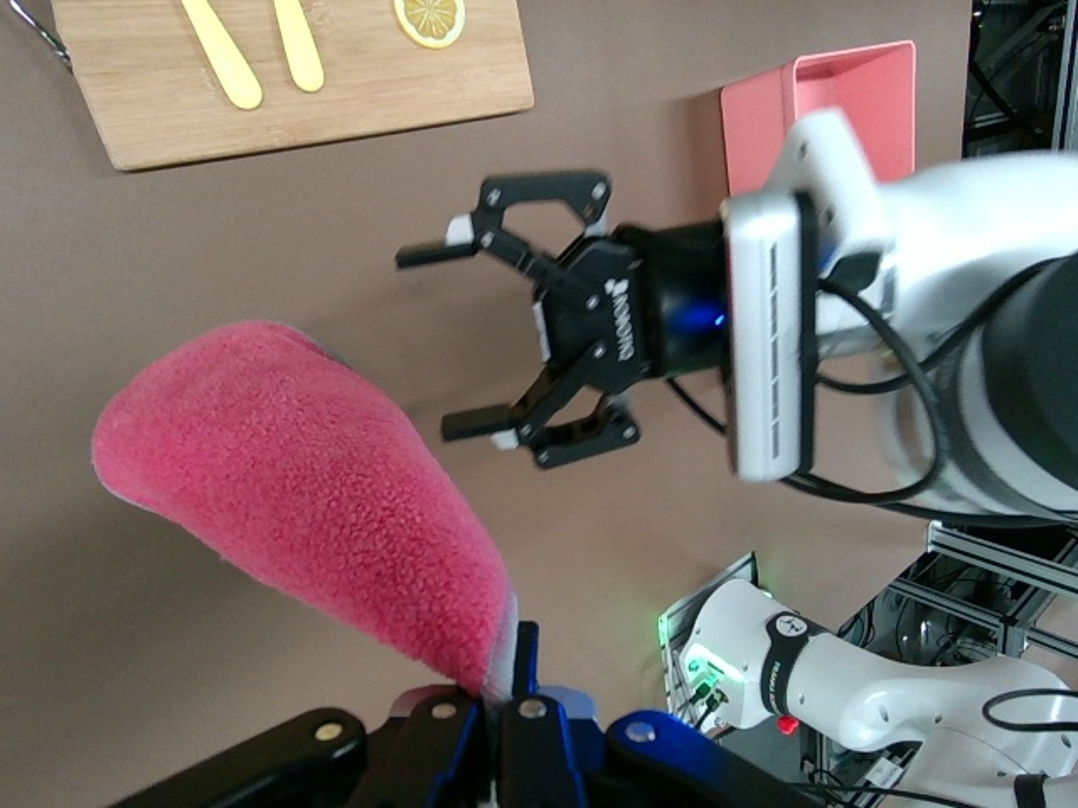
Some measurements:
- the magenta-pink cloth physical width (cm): 5
